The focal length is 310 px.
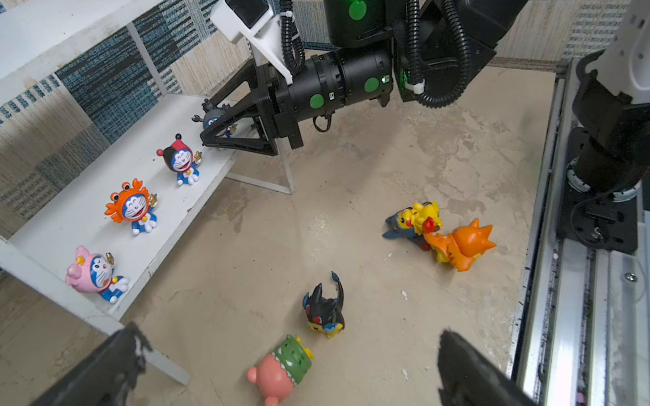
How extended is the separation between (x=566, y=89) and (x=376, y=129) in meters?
0.33

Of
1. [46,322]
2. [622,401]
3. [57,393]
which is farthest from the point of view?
[46,322]

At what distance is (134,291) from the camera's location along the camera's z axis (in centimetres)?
25.8

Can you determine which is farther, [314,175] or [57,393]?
[314,175]

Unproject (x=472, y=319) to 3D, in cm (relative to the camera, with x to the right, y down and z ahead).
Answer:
(16.1, 11.9, 37.8)

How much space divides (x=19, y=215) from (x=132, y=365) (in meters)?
0.65

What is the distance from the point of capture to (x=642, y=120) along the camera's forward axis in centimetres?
34.0

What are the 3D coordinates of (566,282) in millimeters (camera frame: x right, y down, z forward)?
(270, 82, 395)

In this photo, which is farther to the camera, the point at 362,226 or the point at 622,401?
the point at 362,226

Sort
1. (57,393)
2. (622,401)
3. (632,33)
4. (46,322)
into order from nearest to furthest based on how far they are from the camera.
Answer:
(57,393) → (632,33) → (622,401) → (46,322)

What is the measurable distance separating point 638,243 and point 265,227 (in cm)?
45.7

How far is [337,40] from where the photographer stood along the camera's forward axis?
0.28 m

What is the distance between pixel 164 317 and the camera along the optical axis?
41.3 cm

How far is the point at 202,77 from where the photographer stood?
75.2 centimetres

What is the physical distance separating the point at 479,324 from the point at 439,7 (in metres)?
0.31

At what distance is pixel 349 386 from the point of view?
0.35m

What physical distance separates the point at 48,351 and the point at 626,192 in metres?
0.78

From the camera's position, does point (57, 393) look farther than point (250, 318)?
No

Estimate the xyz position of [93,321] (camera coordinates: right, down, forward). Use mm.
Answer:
(-177, 85, 222)

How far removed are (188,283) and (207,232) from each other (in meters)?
0.08

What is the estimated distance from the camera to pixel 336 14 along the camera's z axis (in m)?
0.26

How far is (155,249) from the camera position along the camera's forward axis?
27.6cm

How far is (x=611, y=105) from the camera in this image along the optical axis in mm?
343
